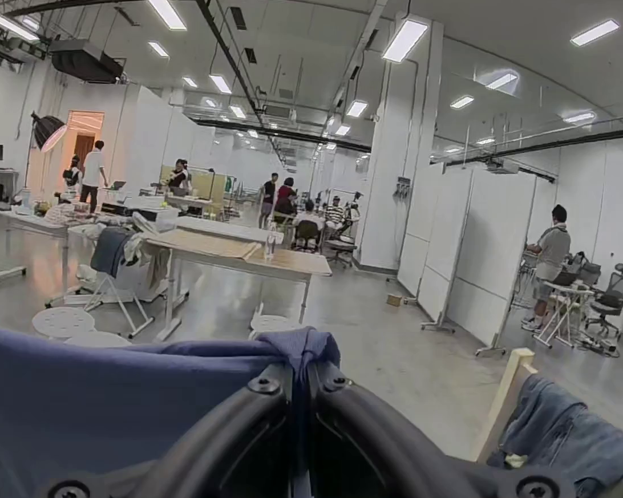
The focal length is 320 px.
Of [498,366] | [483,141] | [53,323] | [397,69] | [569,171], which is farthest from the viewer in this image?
[483,141]

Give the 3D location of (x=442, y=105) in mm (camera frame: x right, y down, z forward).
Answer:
(3063, -3281, 6625)

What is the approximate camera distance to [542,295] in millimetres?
3498

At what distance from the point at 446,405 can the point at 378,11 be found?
4.922 meters

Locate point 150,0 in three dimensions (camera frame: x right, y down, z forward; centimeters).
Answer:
(-206.1, -311.6, 295.7)

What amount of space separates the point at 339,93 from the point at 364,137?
1260 millimetres

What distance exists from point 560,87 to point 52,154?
467.40 inches

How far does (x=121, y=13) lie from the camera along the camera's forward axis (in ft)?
15.540

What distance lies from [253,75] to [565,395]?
27.279ft

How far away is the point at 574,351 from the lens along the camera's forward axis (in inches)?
116.86

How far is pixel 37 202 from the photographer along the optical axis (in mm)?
2011

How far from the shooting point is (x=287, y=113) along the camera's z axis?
7.316 meters

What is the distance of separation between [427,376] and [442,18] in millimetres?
6069

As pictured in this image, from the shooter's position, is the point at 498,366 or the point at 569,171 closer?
the point at 498,366

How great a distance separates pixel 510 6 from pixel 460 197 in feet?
12.636

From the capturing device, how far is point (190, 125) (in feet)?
21.837

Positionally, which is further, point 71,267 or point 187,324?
point 71,267

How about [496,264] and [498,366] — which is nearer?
[498,366]

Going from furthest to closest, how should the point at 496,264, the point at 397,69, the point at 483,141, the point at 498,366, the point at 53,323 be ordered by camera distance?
the point at 483,141
the point at 397,69
the point at 496,264
the point at 498,366
the point at 53,323

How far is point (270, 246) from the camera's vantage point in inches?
86.13

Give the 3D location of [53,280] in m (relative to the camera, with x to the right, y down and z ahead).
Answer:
(-2.564, 0.372, 2.560)

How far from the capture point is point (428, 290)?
3.862 metres

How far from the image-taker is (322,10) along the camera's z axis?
5112mm
